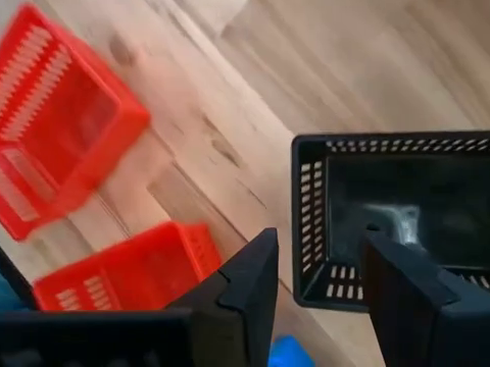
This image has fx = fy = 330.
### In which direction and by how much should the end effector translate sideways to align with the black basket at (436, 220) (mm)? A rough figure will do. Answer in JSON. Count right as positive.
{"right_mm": 97}

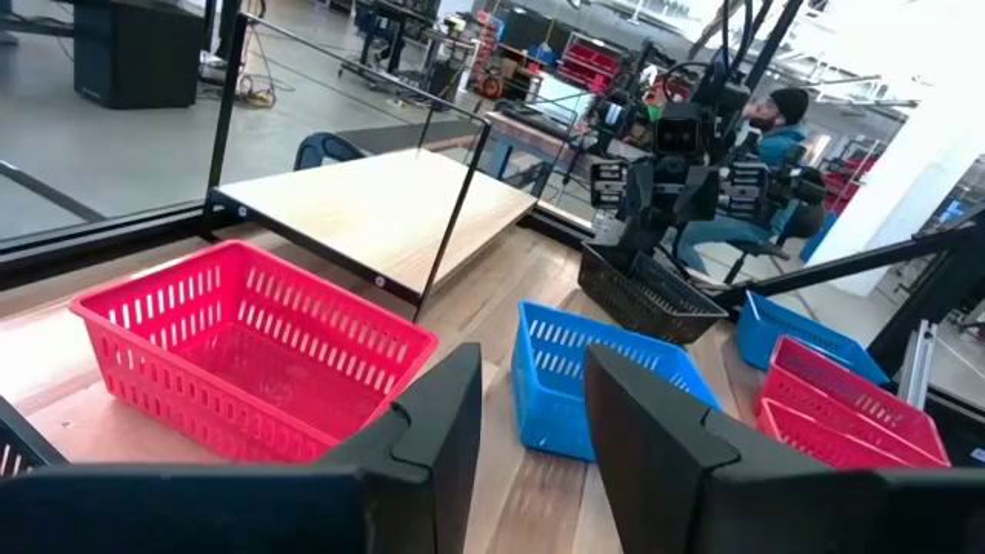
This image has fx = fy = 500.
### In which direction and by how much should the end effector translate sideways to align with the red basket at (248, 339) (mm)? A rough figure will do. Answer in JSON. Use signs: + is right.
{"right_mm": -176}

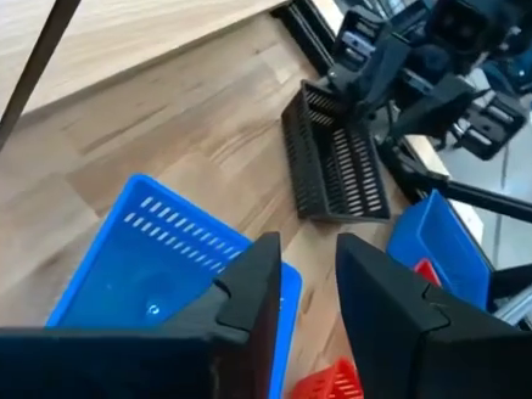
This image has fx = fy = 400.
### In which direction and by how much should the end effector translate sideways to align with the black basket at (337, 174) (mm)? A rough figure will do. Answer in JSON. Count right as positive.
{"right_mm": 62}

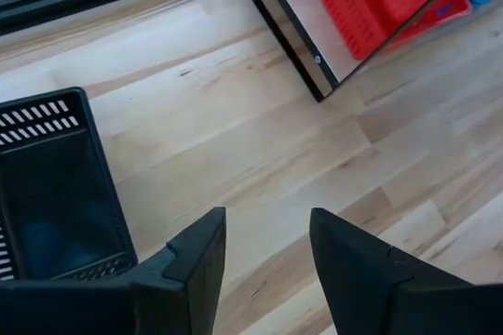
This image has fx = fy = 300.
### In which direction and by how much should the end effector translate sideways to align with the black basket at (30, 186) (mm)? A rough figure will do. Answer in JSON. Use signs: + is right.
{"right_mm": -207}

